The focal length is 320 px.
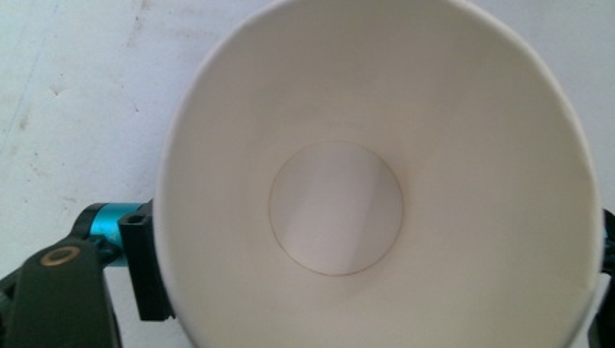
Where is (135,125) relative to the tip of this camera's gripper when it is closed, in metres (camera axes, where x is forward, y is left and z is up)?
(0.021, 0.084, 0.028)

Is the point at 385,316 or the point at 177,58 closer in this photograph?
the point at 385,316

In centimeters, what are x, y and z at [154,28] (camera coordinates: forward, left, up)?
(14.1, 6.9, 6.6)

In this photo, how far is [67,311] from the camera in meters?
0.05

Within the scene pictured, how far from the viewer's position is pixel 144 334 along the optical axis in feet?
0.41

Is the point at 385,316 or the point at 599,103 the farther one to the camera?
the point at 599,103

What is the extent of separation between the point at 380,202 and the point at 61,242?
0.10 m

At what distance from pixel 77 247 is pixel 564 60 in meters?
0.19

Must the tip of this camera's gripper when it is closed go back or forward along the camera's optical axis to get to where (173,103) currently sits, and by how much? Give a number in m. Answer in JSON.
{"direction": "forward", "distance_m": 0.023}

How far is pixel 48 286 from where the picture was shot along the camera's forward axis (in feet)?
0.17

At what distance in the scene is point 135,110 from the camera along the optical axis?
0.14 metres

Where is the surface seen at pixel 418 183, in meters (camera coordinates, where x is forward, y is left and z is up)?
(0.095, -0.033, -0.003)

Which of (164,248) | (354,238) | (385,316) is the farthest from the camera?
(354,238)

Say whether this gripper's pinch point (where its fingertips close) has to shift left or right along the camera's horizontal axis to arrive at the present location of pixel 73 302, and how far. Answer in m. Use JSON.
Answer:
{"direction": "left", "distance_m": 0.045}

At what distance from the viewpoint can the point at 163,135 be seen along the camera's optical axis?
0.441 feet

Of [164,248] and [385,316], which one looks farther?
[385,316]

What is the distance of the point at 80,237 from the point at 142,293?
0.062 ft

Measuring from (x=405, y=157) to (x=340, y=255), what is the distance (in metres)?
0.05

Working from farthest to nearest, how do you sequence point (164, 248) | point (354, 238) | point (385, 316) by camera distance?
1. point (354, 238)
2. point (385, 316)
3. point (164, 248)

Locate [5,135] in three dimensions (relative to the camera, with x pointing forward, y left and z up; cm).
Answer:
(13.5, 13.0, 1.7)

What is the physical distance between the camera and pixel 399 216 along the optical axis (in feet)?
0.42

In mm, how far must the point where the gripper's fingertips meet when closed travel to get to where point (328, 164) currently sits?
21

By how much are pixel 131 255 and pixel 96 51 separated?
4.71 inches

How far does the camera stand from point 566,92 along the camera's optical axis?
13.6 cm

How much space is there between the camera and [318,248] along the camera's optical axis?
5.00 inches

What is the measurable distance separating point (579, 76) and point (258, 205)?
15.0 centimetres

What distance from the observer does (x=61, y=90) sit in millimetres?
137
